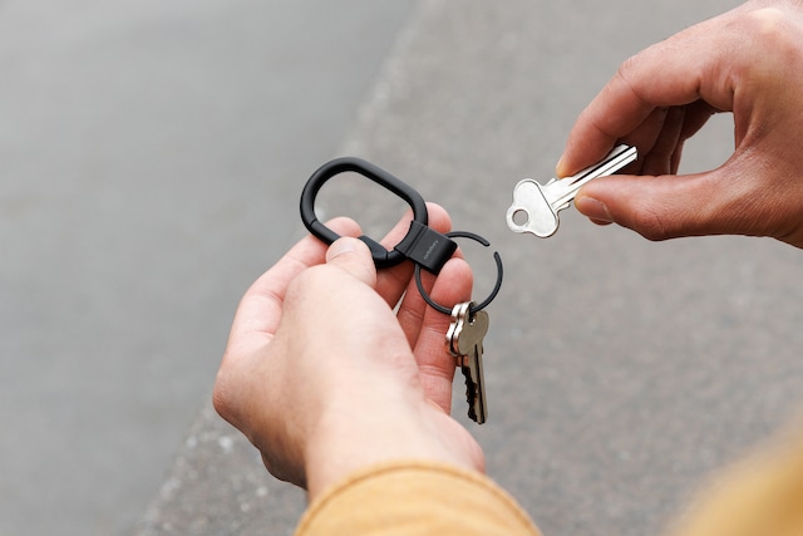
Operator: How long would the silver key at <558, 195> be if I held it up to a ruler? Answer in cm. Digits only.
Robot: 5.5
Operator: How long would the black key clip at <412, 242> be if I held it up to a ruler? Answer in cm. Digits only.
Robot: 8.1
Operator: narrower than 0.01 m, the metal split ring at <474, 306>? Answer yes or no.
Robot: No
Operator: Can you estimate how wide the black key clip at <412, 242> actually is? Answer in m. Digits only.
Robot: 0.031
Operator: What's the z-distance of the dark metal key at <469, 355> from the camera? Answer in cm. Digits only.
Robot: 45.4
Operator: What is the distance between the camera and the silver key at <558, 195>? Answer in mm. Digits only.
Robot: 472
